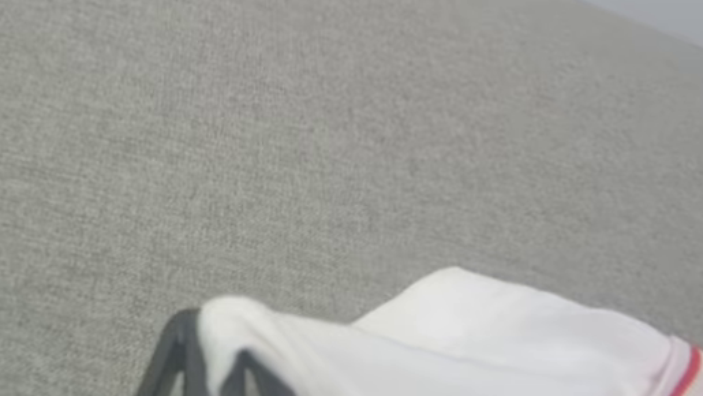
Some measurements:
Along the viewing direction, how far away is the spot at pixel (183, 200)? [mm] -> 178
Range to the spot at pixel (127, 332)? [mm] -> 145
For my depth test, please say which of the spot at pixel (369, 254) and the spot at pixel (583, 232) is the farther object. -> spot at pixel (583, 232)
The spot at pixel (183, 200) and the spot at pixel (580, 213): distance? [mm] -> 141
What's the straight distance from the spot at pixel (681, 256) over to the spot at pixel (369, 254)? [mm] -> 125
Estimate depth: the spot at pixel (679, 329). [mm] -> 222
